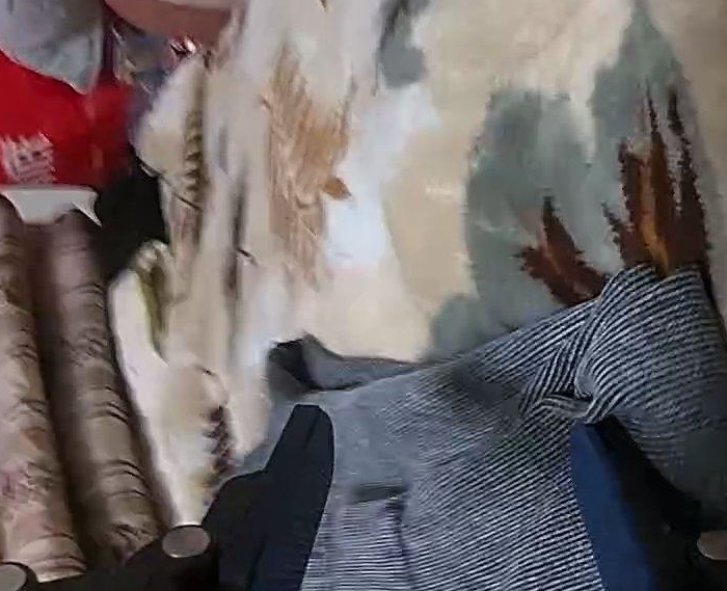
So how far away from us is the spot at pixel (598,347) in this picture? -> 110mm
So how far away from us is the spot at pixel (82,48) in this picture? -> 670mm
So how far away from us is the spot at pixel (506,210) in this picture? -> 140mm
